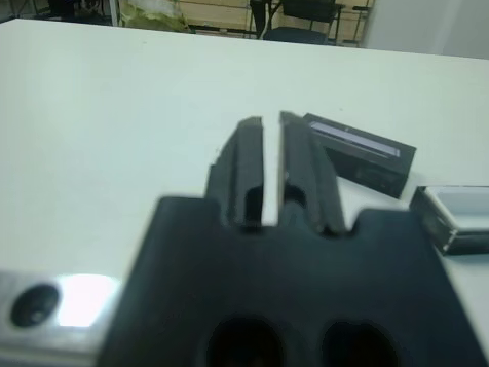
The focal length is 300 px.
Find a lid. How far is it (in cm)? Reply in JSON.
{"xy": [360, 153], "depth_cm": 26.1}
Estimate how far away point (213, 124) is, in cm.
34.2
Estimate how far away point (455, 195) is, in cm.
23.5
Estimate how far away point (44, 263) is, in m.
0.18
